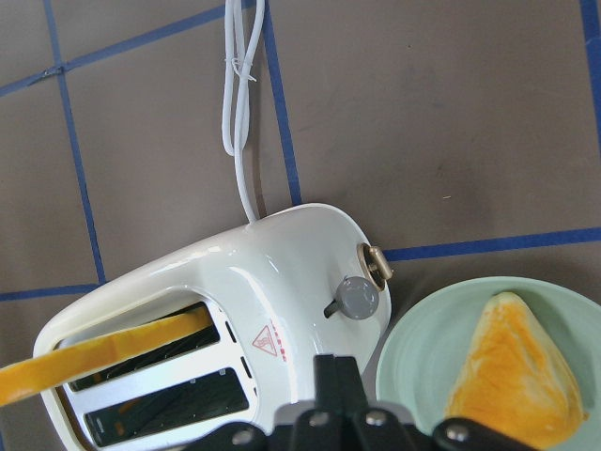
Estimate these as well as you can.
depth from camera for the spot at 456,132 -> 34 cm
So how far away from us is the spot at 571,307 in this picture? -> 31 cm
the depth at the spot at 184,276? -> 25 cm
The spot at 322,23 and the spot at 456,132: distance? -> 14 cm
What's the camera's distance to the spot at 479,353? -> 32 cm
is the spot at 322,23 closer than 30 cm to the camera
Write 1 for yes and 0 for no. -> 0
